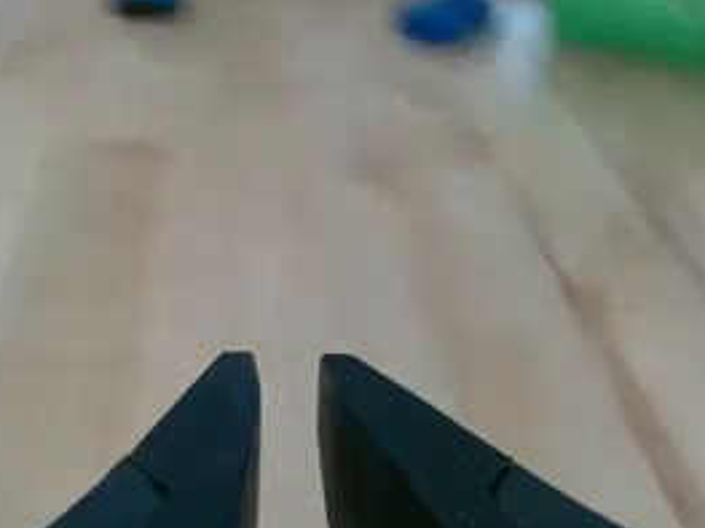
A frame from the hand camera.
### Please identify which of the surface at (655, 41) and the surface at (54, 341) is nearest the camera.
surface at (54, 341)

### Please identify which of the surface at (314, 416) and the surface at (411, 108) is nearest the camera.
surface at (314, 416)

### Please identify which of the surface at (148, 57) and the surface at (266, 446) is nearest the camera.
surface at (266, 446)

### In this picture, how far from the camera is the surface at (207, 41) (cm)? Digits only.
45.9

